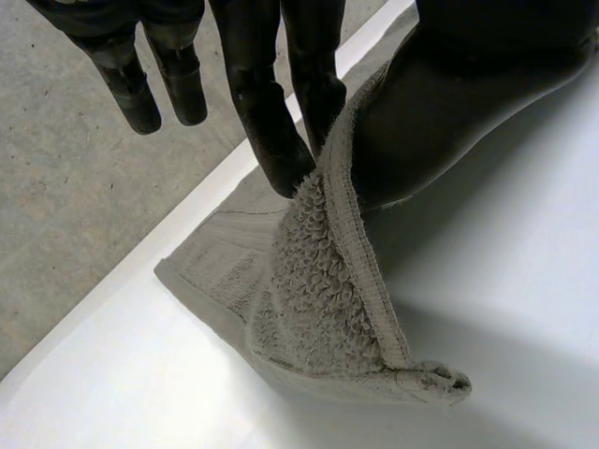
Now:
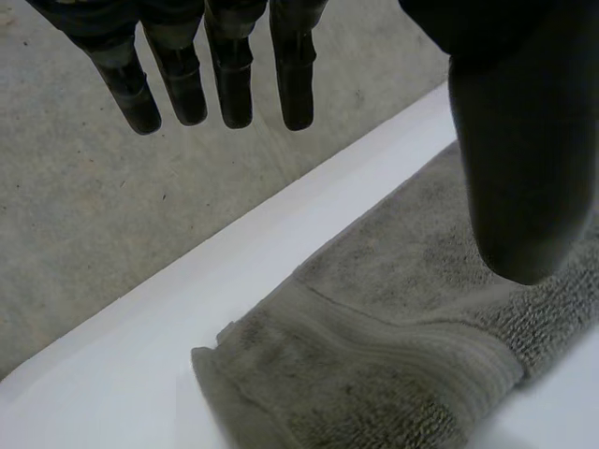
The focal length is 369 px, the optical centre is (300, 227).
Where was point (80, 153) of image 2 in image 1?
[14, 158]
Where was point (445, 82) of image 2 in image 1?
[359, 29]
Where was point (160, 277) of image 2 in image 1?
[126, 262]
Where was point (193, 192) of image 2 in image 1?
[139, 176]
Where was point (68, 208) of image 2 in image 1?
[17, 214]
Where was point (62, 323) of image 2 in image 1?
[40, 325]
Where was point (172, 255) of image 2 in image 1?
[133, 240]
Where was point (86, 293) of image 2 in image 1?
[57, 292]
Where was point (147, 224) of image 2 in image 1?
[101, 216]
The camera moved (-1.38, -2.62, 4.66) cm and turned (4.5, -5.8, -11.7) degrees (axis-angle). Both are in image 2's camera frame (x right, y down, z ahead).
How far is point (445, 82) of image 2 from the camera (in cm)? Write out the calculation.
Same point in image 1: (359, 29)
Lens distortion: small
Corrected for the turn = (359, 29) rotated by (-4.5, 5.8, 11.7) degrees = (431, 79)
Parallax in x = 431 - 445 = -14 px
Pixels from centre = 431 - 300 = 131 px
Depth = (focal length * move right - pixels from centre * move ahead) / parallax = (369 * (-1.38) - 131 * 4.66) / (-14) = (-509.22 - 610.46) / (-14) = -1119.68 / (-14) = 80.0 cm
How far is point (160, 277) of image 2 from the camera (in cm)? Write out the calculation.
Same point in image 1: (126, 262)
Lens distortion: small
Corrected for the turn = (126, 262) rotated by (-4.5, 5.8, 11.7) degrees = (162, 258)
Parallax in y = 258 - 277 = -19 px
Pixels from centre = 258 - 227 = 31 px
Depth = (focal length * move down - pixels from centre * move ahead) / parallax = (369 * (-2.62) - 31 * 4.66) / (-19) = (-966.78 - 144.46) / (-19) = -1111.24 / (-19) = 58.5 cm
